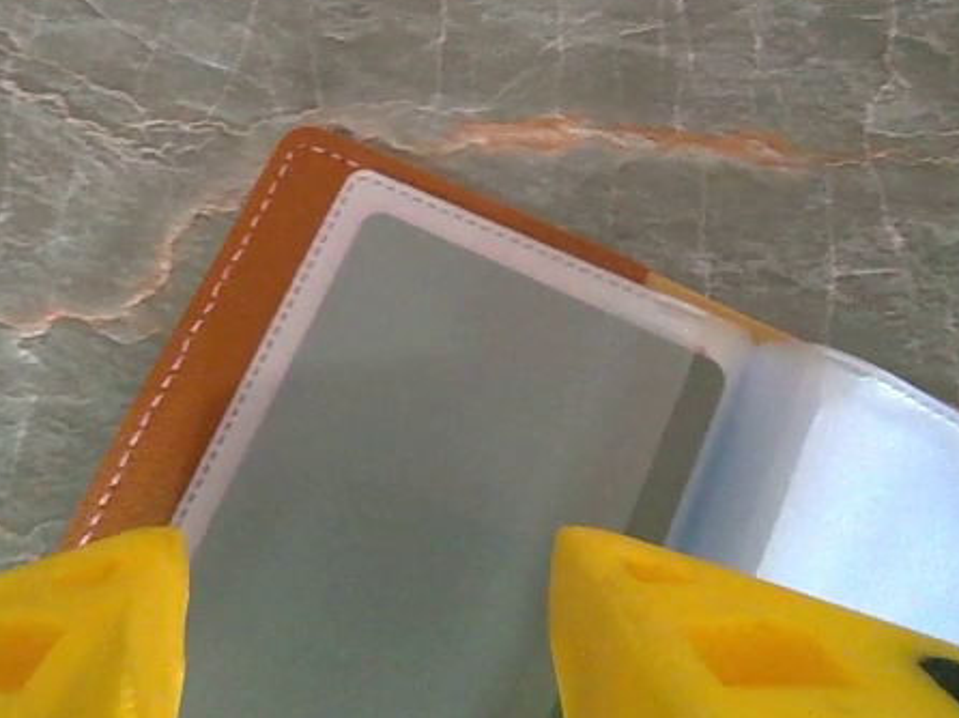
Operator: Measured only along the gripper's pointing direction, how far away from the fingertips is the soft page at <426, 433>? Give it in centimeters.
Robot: 2.4
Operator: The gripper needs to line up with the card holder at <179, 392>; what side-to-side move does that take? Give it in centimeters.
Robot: left: 2.8
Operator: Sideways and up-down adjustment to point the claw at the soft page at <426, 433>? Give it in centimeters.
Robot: right: 0.7, up: 0.0
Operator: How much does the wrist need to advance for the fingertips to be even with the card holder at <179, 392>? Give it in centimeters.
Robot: 3.2
